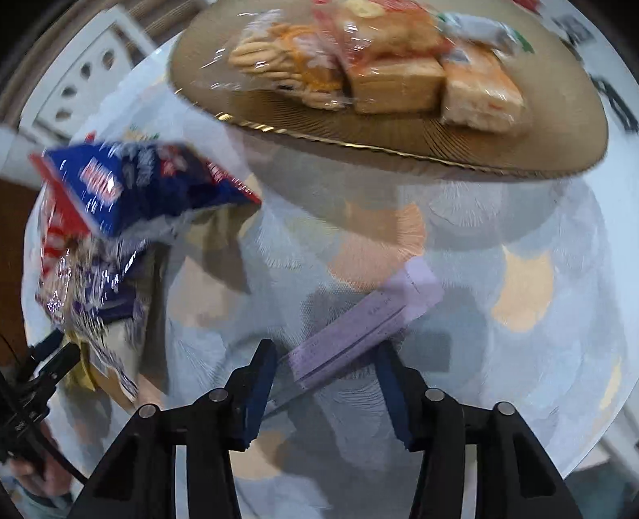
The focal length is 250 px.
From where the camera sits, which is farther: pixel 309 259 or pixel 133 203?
pixel 309 259

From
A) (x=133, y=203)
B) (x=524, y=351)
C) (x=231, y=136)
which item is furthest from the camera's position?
(x=231, y=136)

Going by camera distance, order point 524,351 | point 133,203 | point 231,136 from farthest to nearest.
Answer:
1. point 231,136
2. point 524,351
3. point 133,203

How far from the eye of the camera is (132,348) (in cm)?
11.1

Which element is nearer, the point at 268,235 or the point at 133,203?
the point at 133,203

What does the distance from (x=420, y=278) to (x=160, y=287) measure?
0.151m

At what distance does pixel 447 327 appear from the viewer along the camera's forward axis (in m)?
0.107

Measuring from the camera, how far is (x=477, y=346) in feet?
0.336

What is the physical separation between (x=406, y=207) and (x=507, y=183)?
0.071 meters

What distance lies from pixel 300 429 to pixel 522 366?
0.129 meters

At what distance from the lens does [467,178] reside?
0.117 metres

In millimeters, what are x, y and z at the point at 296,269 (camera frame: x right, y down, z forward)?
(-11, 5, 123)

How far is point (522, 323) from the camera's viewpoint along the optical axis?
9.9 centimetres

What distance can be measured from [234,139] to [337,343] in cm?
14.0

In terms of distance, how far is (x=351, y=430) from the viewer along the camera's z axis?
0.345 feet

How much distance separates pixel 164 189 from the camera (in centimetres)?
8.6

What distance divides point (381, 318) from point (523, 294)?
0.084 meters

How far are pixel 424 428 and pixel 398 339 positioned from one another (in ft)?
0.176

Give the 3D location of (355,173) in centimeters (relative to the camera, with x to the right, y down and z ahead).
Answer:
(1.9, -4.6, 12.7)

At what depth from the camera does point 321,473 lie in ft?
0.336

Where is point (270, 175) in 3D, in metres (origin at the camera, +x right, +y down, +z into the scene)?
(-0.027, -0.048, 0.135)

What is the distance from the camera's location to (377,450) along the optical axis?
101 mm
